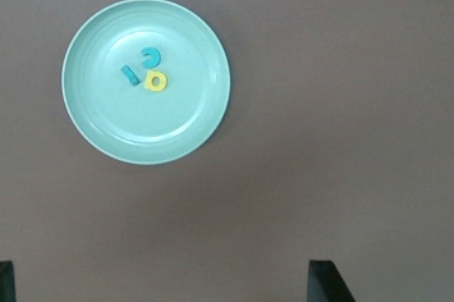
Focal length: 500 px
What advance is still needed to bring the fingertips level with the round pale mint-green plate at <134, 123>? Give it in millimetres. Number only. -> 439
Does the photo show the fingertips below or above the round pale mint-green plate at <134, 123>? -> below
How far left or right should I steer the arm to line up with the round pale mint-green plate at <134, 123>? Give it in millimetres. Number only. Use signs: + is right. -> -63
